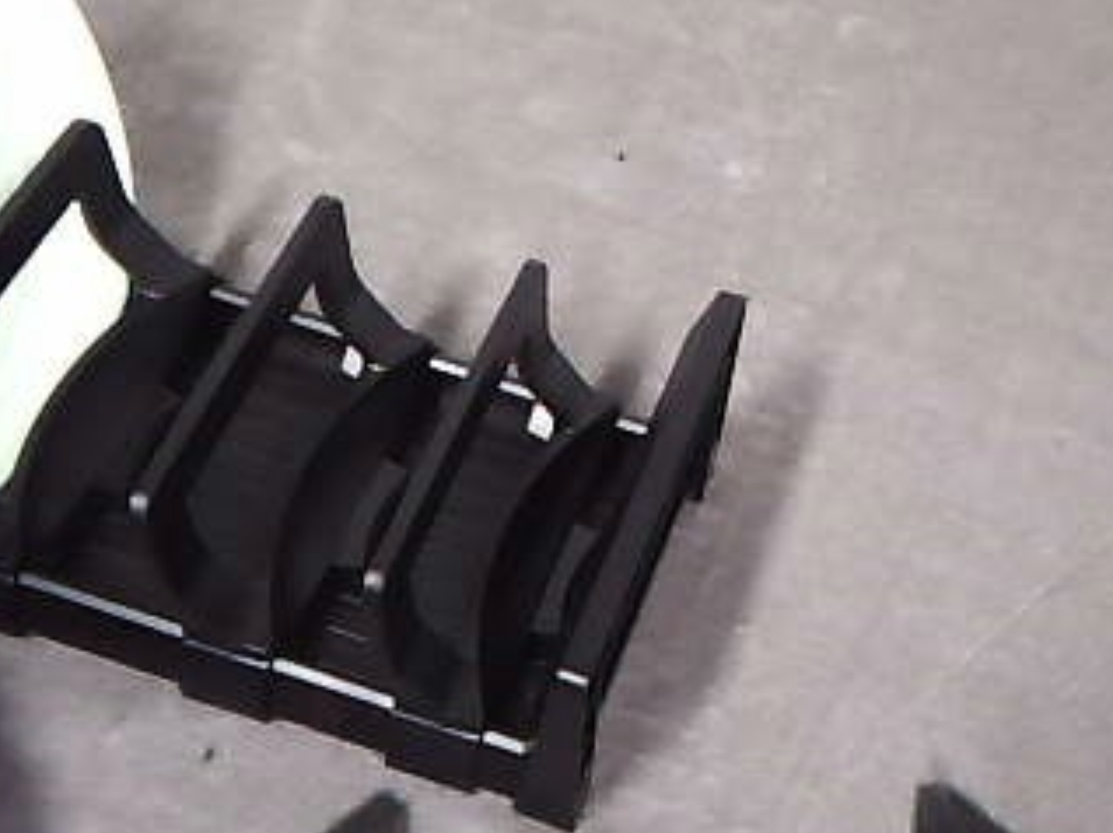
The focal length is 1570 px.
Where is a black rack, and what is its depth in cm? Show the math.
Position in the image: (344, 530)
Edge pixels: (192, 693), (349, 244)
Size in pixels = √((349 - 192)² + (693 - 244)²) = 476 px
True size ≈ 12.3 cm
Distance from the camera = focal length · true size / size in pixels = 1570 · 12.3 / 476 = 40.6 cm
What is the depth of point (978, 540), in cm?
45.2
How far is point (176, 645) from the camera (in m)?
0.394
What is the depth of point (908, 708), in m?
0.420
